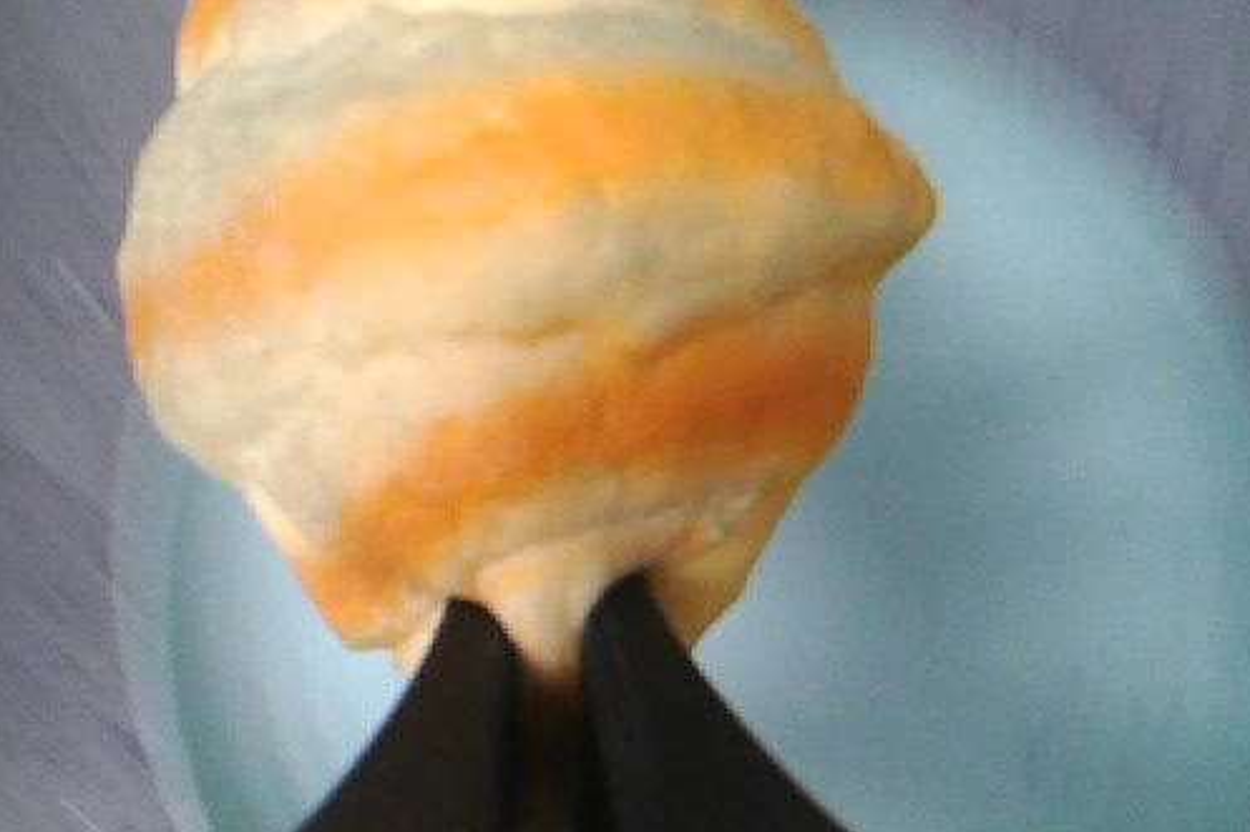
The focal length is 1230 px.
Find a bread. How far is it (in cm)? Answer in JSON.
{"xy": [524, 214], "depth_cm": 10.1}
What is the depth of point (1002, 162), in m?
0.248
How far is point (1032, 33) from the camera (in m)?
0.288
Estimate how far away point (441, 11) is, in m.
0.113
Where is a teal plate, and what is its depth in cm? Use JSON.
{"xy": [1014, 637], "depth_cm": 22.5}
